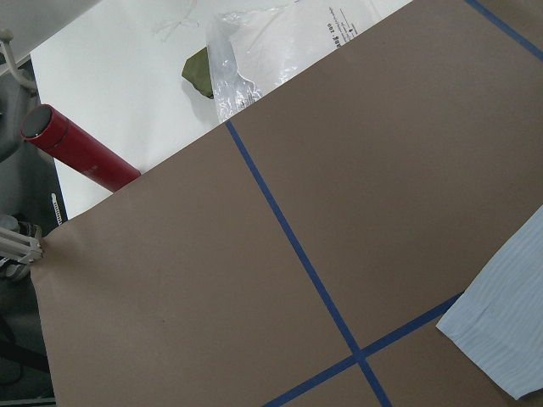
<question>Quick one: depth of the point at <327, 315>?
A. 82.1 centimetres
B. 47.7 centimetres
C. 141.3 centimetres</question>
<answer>B.</answer>
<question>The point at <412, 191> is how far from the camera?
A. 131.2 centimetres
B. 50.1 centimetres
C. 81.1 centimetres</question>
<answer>B.</answer>
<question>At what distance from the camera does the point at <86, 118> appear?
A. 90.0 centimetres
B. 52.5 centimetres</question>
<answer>A.</answer>
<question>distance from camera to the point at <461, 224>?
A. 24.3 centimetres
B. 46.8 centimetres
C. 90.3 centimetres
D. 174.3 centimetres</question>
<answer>B.</answer>
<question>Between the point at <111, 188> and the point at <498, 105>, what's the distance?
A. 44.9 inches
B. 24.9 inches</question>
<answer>B.</answer>
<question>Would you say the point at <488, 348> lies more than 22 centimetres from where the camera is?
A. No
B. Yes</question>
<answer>B.</answer>
